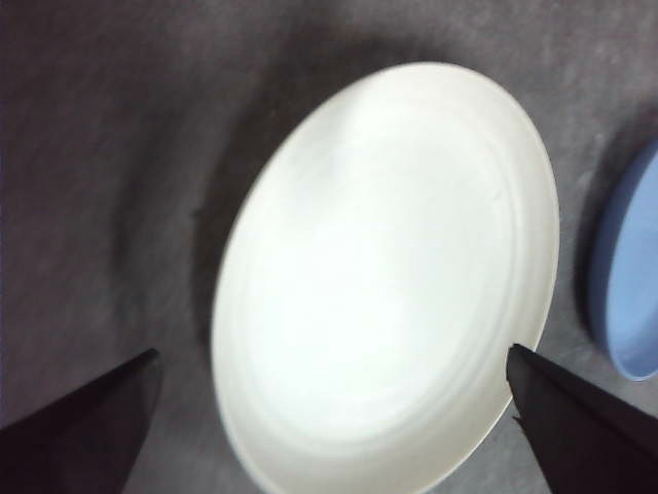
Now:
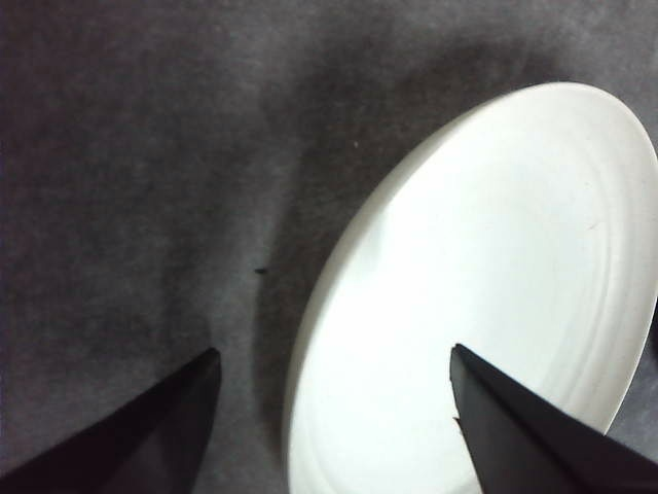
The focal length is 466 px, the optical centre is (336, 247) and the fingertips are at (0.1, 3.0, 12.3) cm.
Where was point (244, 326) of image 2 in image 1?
[182, 260]
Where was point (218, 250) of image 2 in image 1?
[159, 193]
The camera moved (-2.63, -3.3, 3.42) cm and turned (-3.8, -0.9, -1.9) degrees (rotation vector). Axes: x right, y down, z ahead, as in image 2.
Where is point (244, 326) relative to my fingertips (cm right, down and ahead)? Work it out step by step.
Same point in image 1: (182, 260)
Lens distortion: small
Without the rotation = (182, 260) rotated by (3.8, 0.9, 1.9) degrees = (190, 224)
Shift in y = 224 - 326 = -102 px
Pixels from centre = 224 - 247 = -23 px
Depth = (focal length * move down - pixels from centre * move ahead) / shift = (466 * (-3.3) - (-23) * 3.42) / (-102) = (-1537.8 - (-78.66)) / (-102) = -1459.14 / (-102) = 14.3 cm
Right of the camera = (x - centre x) * depth / focal length = (244 - 336) * 14.3 / 466 = -2.8 cm
Down from the camera = (y - centre y) * depth / focal length = (326 - 247) * 14.3 / 466 = 2.4 cm
From the fingertips = (right, down, depth) - fingertips = (-2.8, 2.4, 14.3) - (0.1, 3.0, 12.3) = (-2.9, -0.6, 2.0) cm
Is that point where the fingertips would close? no
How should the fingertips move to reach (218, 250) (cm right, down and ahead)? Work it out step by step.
Same point in image 1: (159, 193)
Lens distortion: small
Without the rotation = (159, 193) rotated by (3.8, 0.9, 1.9) degrees = (168, 156)
Shift in y = 156 - 250 = -94 px
Pixels from centre = 156 - 247 = -91 px
Depth = (focal length * move down - pixels from centre * move ahead) / shift = (466 * (-3.3) - (-91) * 3.42) / (-94) = (-1537.8 - (-311.22)) / (-94) = -1226.58 / (-94) = 13.0 cm
Right of the camera = (x - centre x) * depth / focal length = (218 - 336) * 13.0 / 466 = -3.3 cm
Down from the camera = (y - centre y) * depth / focal length = (250 - 247) * 13.0 / 466 = 0.1 cm
From the fingertips = (right, down, depth) - fingertips = (-3.3, 0.1, 13.0) - (0.1, 3.0, 12.3) = (-3.4, -2.9, 0.7) cm
Is that point where the fingertips would close? no
